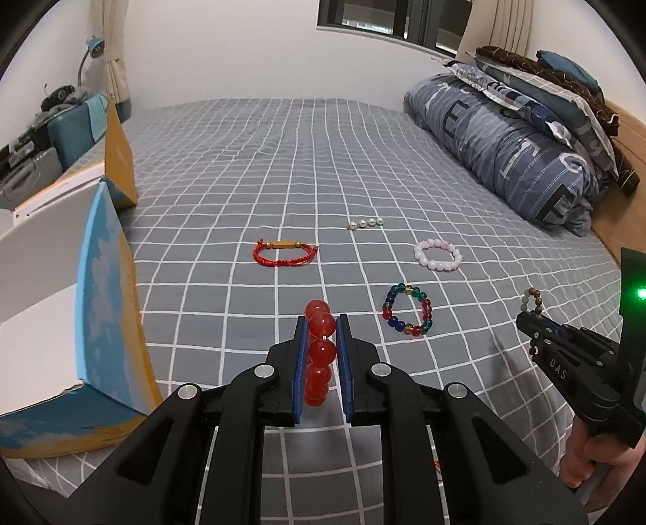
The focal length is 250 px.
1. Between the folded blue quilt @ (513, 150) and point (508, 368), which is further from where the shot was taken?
folded blue quilt @ (513, 150)
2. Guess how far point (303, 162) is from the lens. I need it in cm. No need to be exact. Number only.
55
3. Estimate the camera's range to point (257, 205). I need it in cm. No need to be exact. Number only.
38
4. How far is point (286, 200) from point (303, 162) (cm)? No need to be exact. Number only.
20
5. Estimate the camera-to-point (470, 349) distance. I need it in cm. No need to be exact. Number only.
22
